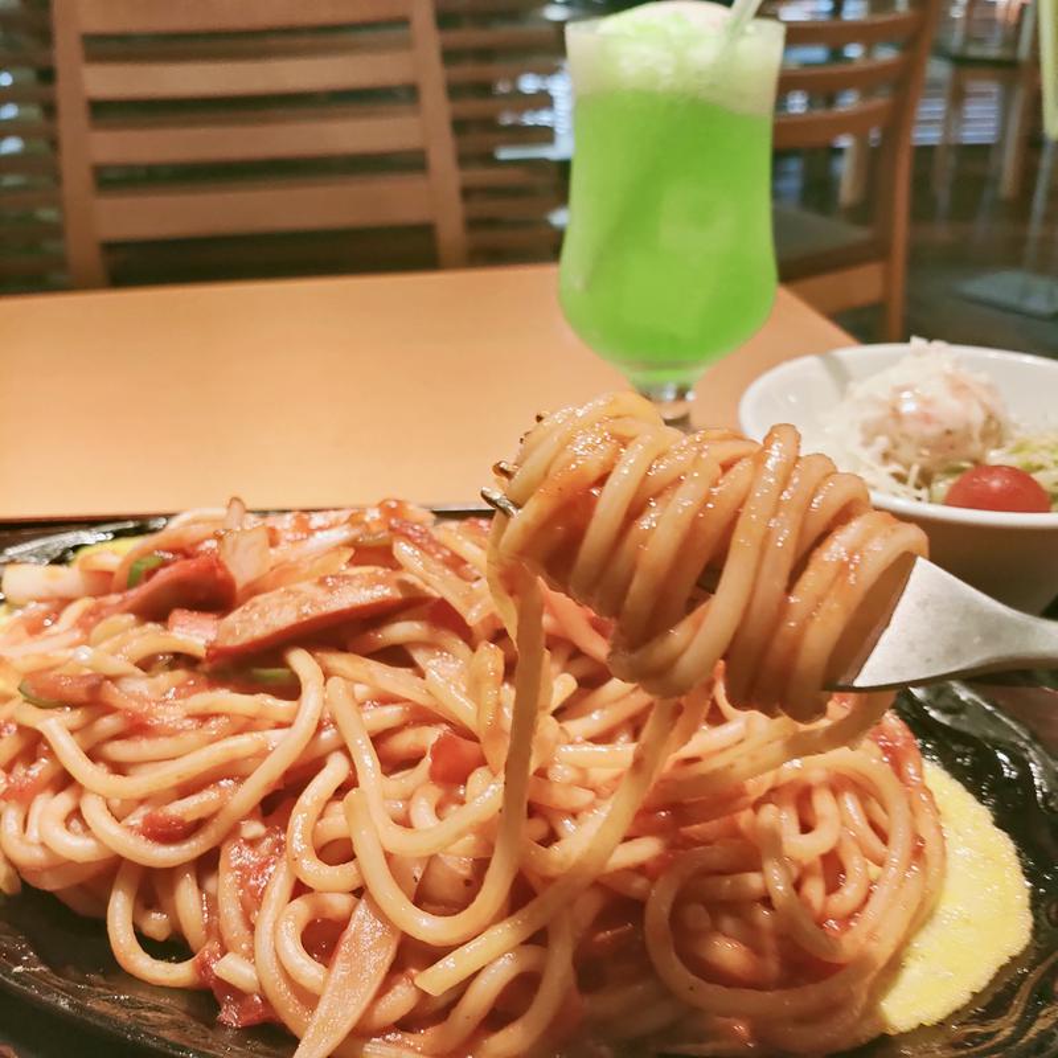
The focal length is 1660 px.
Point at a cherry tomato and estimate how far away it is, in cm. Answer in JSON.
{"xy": [999, 491], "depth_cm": 44.0}
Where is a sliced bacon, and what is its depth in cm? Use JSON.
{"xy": [311, 609], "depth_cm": 37.1}
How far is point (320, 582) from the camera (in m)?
0.381
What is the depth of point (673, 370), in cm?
50.2
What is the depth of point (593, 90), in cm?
46.5
